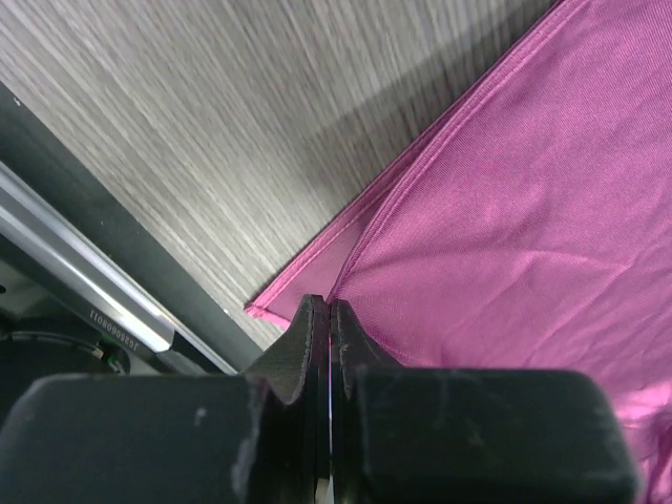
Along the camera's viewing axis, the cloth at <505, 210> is 19 cm out.
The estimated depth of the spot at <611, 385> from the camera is 30 cm.
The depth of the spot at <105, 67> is 13 cm.
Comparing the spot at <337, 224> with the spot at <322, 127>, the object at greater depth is the spot at <337, 224>.
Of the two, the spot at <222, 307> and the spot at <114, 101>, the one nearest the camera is the spot at <114, 101>.
